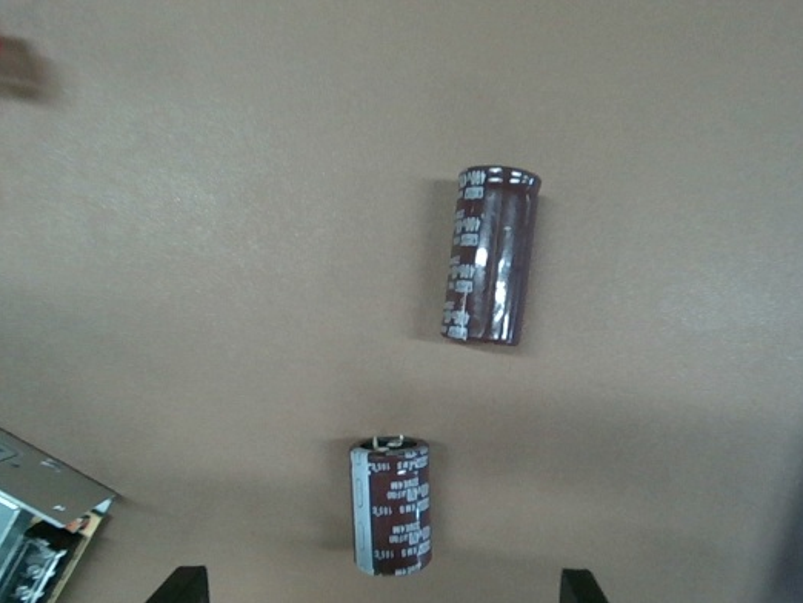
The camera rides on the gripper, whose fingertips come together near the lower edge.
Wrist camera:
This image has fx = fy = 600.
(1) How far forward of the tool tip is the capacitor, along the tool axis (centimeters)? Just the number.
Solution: 5.2
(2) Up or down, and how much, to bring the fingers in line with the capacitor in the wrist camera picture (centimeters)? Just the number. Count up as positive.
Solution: 1.0
